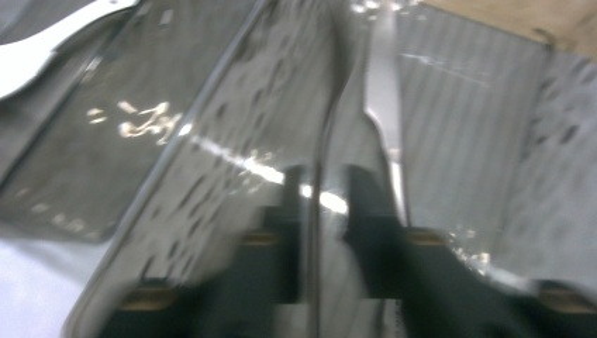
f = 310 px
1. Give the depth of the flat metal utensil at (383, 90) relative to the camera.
194 millimetres.
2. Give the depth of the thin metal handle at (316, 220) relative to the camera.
173 millimetres.
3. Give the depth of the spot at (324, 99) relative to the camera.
195 millimetres.
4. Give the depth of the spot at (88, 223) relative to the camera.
150 millimetres.
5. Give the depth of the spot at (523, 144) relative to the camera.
185 millimetres.
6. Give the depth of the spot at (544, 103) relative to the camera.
183 millimetres.
